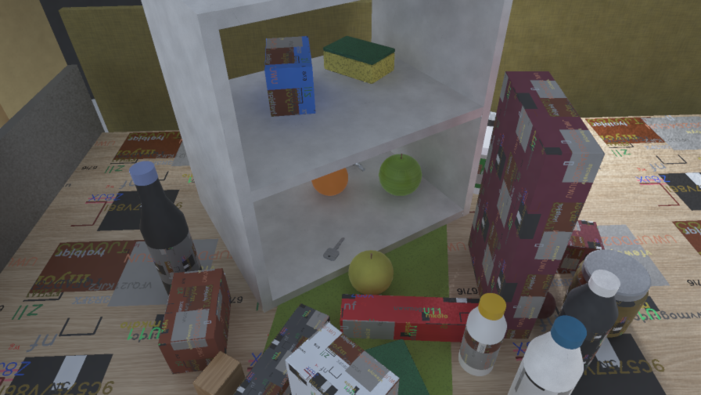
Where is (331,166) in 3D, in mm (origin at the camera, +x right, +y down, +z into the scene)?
(-25, -40, 589)

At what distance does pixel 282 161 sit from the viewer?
1.933ft

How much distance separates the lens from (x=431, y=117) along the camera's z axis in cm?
67.0

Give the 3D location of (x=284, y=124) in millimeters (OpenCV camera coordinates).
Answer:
(-96, -106, 660)

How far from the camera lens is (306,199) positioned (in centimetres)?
85.4

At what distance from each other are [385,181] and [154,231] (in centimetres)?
39.8

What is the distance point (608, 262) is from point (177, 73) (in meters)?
0.629

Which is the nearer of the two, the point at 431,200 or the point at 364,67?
the point at 364,67

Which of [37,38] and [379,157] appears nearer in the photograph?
[379,157]

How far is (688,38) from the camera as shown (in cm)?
104.5

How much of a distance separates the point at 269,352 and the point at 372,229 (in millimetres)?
287

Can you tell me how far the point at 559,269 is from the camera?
734 millimetres

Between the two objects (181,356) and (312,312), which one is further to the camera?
(312,312)

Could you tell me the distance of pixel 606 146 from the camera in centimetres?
100.3

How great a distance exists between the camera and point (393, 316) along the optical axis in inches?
24.42

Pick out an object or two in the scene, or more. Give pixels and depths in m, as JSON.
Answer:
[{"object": "bottle", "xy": [163, 226], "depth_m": 0.606}, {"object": "box", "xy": [530, 194], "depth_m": 0.483}]

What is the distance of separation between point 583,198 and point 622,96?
32.72 inches

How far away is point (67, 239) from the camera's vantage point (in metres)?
0.804
